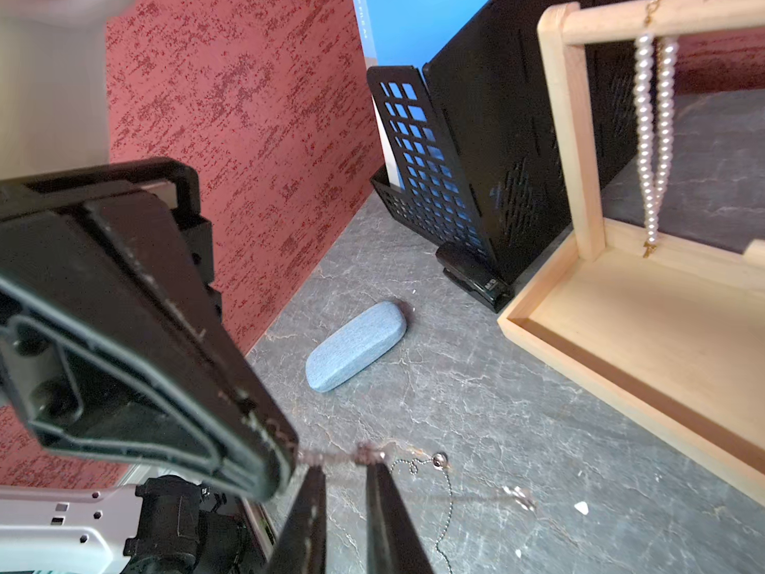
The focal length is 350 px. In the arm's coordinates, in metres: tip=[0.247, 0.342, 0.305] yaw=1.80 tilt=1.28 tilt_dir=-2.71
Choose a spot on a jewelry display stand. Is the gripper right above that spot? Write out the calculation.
Jewelry display stand: pixel (700, 335)
Going straight down, the gripper lands at: (346, 485)
Error right in the picture ≈ 0.176 m
Error up in the picture ≈ 0.153 m
Picture right, in the arm's axes = (cos(yaw), sin(yaw)) = (cos(1.80), sin(1.80)) = (-0.227, 0.974)
Picture up, in the arm's axes = (-sin(yaw), cos(yaw)) = (-0.974, -0.227)
Move = error right × picture right + error up × picture up = 0.176 × (-0.227, 0.974) + 0.153 × (-0.974, -0.227) = (-0.189, 0.137) m
New position = tip + move = (0.247, 0.342) + (-0.189, 0.137) = (0.058, 0.479) m
Length of the move = √((-0.189)² + 0.137²) = 0.233 m
Lined up (within 0.02 m)? 0.233 ≥ 0.02, so no
